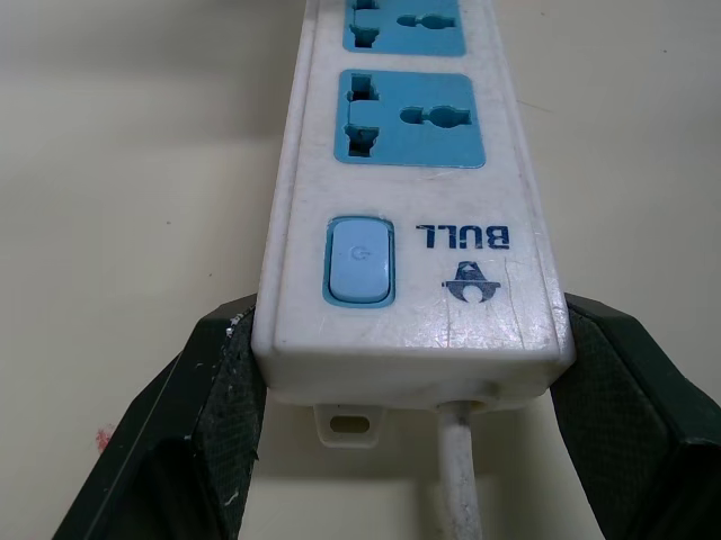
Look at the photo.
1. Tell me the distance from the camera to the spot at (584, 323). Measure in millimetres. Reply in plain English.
The distance between the lens and the spot at (584, 323) is 75 mm.
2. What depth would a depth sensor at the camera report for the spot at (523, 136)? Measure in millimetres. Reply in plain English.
The scene depth at the spot at (523, 136) is 101 mm.
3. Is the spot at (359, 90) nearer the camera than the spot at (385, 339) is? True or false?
false
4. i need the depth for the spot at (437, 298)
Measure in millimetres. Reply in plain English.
The distance from the camera to the spot at (437, 298) is 79 mm.
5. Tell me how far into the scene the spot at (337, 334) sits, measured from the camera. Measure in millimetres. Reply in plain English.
The camera is separated from the spot at (337, 334) by 74 mm.
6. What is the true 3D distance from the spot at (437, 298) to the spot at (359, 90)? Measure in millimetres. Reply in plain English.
Going straight from the spot at (437, 298) to the spot at (359, 90) covers 61 mm.
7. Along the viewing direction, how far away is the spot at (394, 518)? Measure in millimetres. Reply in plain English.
The distance from the camera to the spot at (394, 518) is 92 mm.
